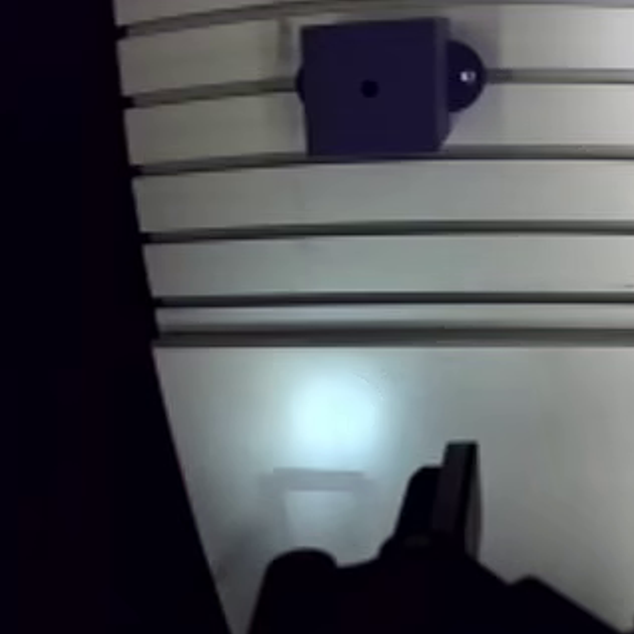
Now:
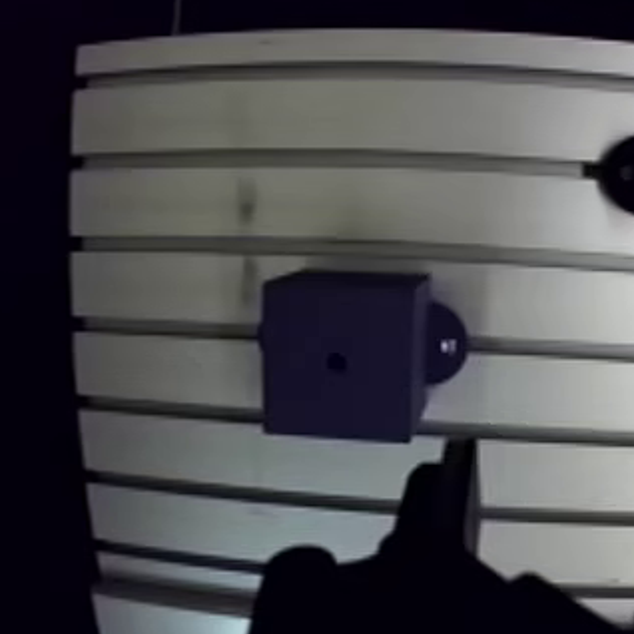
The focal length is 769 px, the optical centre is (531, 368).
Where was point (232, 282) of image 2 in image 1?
[269, 42]
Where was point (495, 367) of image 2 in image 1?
[510, 94]
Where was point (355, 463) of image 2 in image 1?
[389, 190]
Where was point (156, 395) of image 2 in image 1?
[205, 153]
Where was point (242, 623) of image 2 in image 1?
[292, 353]
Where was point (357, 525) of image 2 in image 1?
[394, 248]
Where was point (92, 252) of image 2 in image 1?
[137, 36]
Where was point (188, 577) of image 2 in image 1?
[241, 318]
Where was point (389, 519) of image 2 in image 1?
[422, 239]
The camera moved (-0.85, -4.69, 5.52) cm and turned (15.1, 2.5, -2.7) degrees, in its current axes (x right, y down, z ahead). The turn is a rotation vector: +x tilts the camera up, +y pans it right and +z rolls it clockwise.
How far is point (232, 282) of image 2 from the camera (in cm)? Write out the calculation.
Same point in image 1: (269, 42)
Lens distortion: too large to triangulate
Depth ≈ 41.4 cm
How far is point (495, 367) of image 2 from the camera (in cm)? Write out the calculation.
Same point in image 1: (510, 94)
Lens distortion: too large to triangulate
Depth ≈ 42.9 cm
